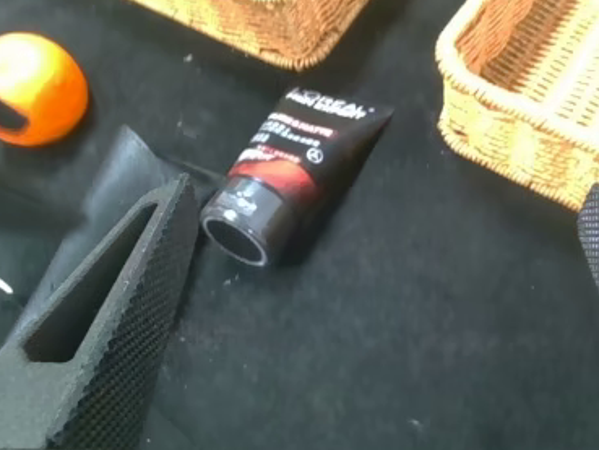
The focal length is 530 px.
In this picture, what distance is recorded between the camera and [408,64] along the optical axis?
0.345m

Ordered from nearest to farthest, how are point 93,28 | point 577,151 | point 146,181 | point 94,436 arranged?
point 94,436
point 577,151
point 146,181
point 93,28

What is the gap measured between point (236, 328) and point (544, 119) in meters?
0.197

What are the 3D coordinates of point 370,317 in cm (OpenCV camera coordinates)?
(4.0, 5.1, 28.6)

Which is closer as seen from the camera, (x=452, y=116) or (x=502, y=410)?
(x=502, y=410)

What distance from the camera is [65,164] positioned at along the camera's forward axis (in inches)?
15.22

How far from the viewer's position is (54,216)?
0.371 meters

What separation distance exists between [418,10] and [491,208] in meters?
0.158

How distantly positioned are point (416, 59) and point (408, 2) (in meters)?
0.051

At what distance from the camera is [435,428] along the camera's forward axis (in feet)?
0.840

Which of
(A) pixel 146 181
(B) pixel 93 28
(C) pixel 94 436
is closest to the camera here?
(C) pixel 94 436

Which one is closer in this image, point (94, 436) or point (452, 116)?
point (94, 436)

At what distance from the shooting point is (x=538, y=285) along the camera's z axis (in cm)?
26.8

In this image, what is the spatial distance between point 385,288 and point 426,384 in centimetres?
5.5

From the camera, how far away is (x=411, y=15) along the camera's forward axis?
36.0cm

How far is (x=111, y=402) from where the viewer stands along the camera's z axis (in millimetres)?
85

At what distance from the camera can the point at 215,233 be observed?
0.990 feet

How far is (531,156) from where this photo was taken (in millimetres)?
266

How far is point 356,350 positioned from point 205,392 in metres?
0.087

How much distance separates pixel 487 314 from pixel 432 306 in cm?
2.9

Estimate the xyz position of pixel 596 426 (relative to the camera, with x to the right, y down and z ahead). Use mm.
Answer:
(141, 95, 236)

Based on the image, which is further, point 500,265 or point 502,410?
point 500,265

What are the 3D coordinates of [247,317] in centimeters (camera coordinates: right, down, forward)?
(-2.9, 5.3, 30.6)
